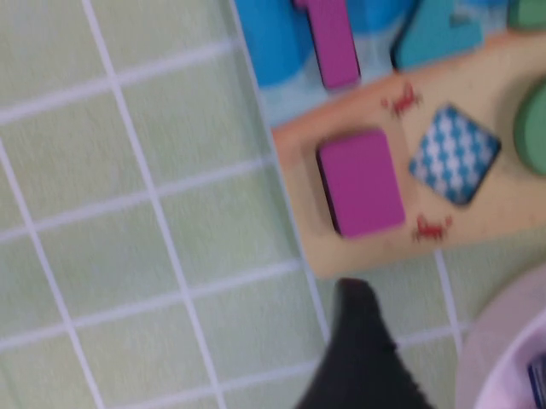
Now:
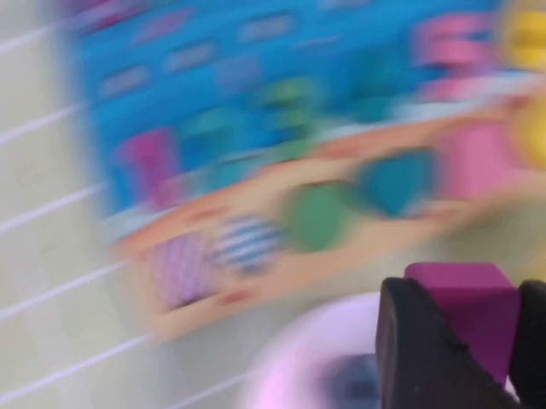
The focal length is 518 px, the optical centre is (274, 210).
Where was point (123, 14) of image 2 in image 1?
out of view
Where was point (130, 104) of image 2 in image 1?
out of view
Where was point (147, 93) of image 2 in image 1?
out of view
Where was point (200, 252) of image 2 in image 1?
[392, 161]
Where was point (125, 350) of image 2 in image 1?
[260, 278]
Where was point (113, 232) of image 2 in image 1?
[270, 113]
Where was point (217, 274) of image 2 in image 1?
[409, 196]
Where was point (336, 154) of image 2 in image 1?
out of view
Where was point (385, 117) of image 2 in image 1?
out of view
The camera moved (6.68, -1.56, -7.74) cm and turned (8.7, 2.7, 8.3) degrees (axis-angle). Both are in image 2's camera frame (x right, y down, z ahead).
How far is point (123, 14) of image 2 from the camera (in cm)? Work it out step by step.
Match in image 1: out of view, so can't triangulate
Depth by eye ≈ 24.9 cm
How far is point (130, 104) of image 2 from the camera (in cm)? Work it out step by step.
Match in image 1: out of view, so can't triangulate
Depth by eye ≈ 25.1 cm
